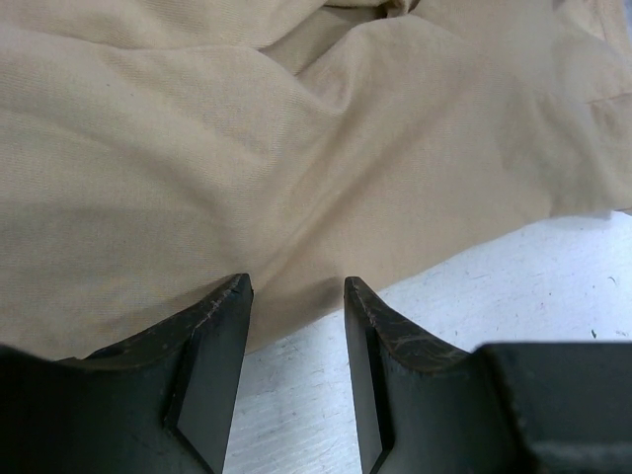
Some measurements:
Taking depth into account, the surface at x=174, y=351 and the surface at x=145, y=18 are 11 centimeters apart.
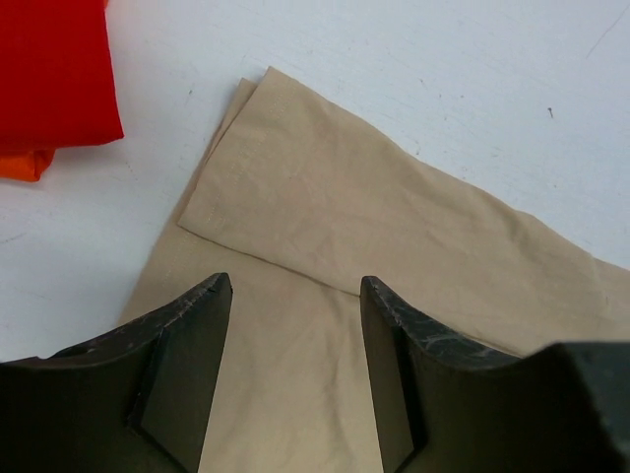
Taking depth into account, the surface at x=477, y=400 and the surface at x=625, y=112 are 43 centimeters apart.
